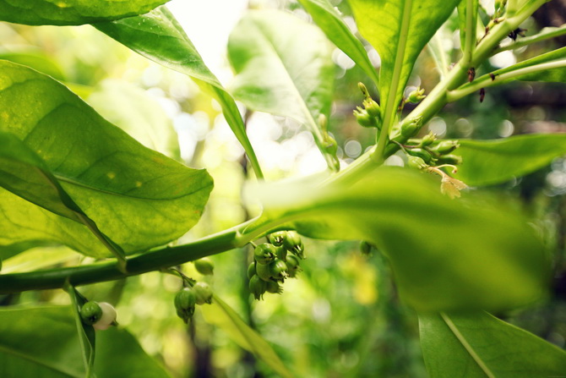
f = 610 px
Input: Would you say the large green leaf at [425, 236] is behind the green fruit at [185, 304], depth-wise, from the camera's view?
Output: no
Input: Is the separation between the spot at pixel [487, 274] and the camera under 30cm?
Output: yes
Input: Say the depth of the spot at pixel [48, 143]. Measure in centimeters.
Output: Approximately 18.9cm.
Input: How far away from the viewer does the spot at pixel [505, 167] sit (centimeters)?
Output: About 24.1cm from the camera.
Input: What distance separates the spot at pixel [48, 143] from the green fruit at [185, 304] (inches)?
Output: My estimate is 3.0in.
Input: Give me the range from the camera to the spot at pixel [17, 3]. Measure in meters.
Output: I'd estimate 0.190m.
